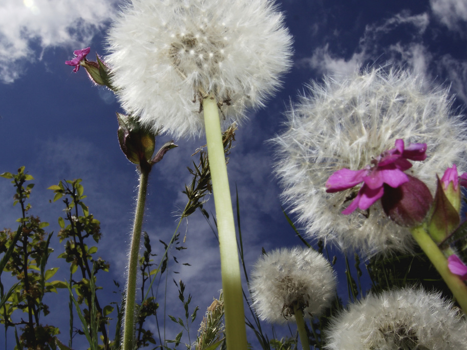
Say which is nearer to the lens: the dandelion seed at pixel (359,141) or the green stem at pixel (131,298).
The dandelion seed
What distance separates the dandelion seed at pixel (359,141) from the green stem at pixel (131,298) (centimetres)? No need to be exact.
9 centimetres
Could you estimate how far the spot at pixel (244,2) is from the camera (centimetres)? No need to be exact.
19 centimetres
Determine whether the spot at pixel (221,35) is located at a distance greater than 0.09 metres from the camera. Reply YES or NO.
YES
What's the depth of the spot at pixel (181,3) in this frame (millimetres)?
188 millimetres
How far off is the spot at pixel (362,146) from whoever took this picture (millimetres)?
146 millimetres
